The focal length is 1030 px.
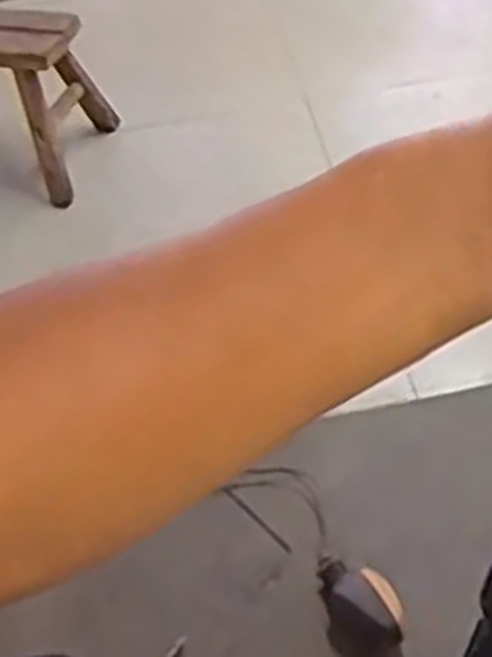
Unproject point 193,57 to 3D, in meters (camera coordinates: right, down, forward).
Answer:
(-0.109, -0.549, 2.058)

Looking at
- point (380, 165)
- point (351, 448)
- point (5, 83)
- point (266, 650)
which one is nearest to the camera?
point (380, 165)

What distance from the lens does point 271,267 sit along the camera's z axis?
1.086 feet

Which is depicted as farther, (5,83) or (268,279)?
(5,83)

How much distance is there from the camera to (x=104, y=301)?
13.24 inches

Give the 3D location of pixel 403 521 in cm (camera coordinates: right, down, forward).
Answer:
(17.4, 20.7, 117.2)

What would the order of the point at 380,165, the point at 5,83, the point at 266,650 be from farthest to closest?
1. the point at 5,83
2. the point at 266,650
3. the point at 380,165

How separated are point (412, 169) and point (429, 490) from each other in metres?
0.914

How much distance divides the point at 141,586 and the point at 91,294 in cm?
93.0

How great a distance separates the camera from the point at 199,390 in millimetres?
339

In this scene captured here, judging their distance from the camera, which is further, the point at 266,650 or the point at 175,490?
the point at 266,650

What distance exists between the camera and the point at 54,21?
5.427 feet

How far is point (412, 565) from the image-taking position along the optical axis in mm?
1128

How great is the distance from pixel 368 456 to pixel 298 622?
207 millimetres

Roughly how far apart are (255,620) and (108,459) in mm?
852

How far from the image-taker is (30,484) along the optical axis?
0.345 m

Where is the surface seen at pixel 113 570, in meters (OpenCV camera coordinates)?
(-0.145, 0.262, 1.229)

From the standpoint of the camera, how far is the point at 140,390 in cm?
34.0

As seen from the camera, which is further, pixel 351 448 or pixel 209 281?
pixel 351 448

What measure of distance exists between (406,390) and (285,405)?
3.398 ft

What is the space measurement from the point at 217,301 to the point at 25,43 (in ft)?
4.600

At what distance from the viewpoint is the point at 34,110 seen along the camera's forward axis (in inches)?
65.19

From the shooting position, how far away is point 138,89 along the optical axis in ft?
6.595
